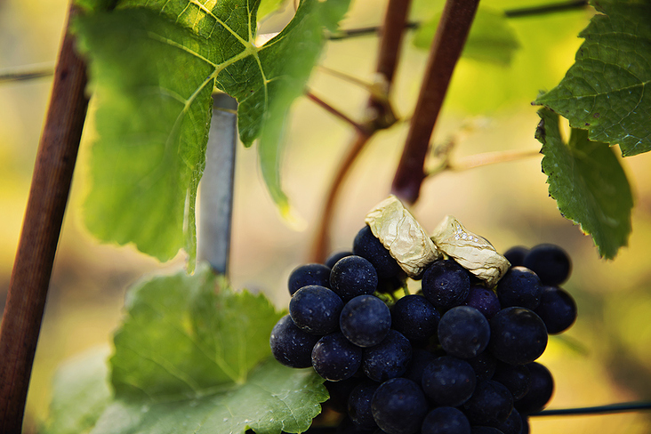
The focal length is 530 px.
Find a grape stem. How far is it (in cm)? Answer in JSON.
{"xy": [335, 111], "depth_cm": 18.7}
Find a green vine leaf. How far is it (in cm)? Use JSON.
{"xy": [587, 183], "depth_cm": 15.8}
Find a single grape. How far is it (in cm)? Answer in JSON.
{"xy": [517, 335], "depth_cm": 12.3}
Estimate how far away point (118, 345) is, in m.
0.168
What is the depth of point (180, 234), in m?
0.129
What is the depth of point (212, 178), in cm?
17.7
